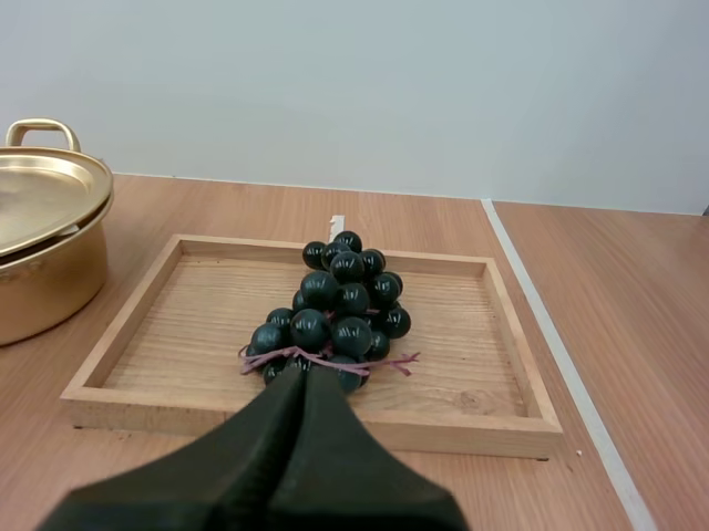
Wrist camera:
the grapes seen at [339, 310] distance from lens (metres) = 0.249
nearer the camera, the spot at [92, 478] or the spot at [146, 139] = spot at [92, 478]
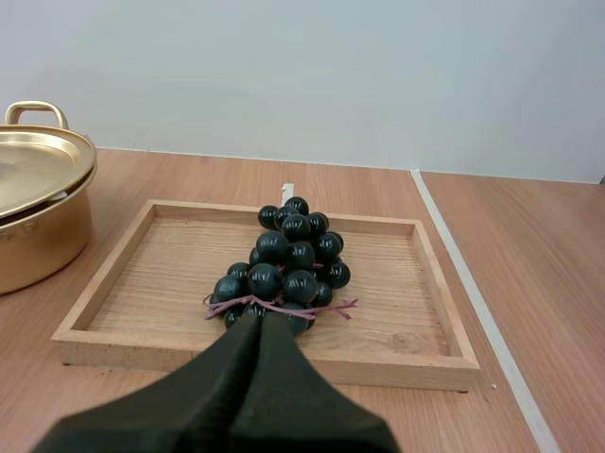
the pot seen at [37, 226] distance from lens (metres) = 0.251
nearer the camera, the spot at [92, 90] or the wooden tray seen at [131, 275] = wooden tray seen at [131, 275]
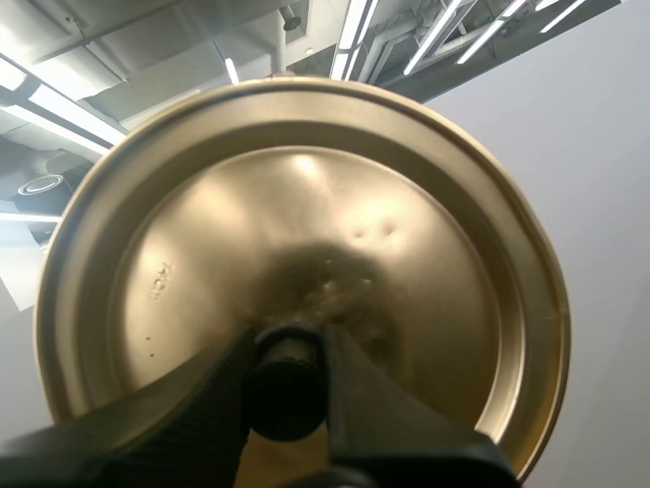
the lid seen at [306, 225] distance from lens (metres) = 0.149
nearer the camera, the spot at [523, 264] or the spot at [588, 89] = spot at [523, 264]
